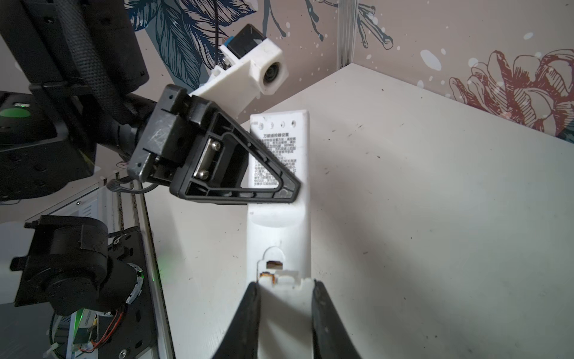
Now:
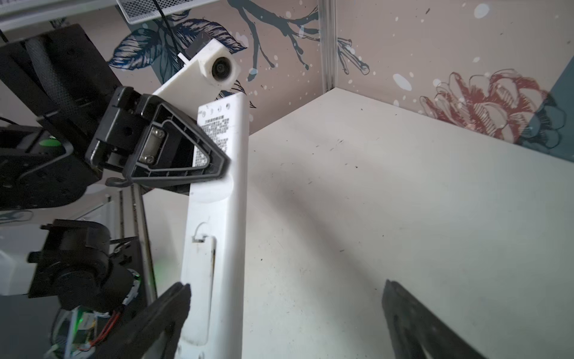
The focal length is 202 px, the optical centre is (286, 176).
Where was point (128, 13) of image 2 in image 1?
out of view
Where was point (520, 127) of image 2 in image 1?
[567, 119]
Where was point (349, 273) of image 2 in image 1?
[375, 278]
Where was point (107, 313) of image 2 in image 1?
[109, 313]
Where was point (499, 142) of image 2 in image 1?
[540, 135]
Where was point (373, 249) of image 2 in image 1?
[401, 252]
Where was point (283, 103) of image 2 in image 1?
[294, 80]
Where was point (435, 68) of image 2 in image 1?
[474, 45]
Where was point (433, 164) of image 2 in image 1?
[466, 158]
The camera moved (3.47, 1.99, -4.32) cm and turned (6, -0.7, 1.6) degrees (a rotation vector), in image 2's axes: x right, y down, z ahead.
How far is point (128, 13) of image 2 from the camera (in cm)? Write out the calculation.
Same point in image 1: out of view, so can't triangulate
Estimated depth: about 40.2 cm
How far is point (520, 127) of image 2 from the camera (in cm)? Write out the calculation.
Same point in image 1: (567, 119)
Lens distortion: small
Corrected for the turn = (567, 119) rotated by (-6, 0.7, -1.6) degrees = (566, 133)
Parallax in x = 566 - 520 = 46 px
Pixels from centre = 566 - 286 = 280 px
Depth = (focal length * move right - pixels from centre * move ahead) / parallax = (202 * 3.47 - 280 * (-4.32)) / 46 = (700.94 - (-1209.6)) / 46 = 1910.54 / 46 = 41.5 cm
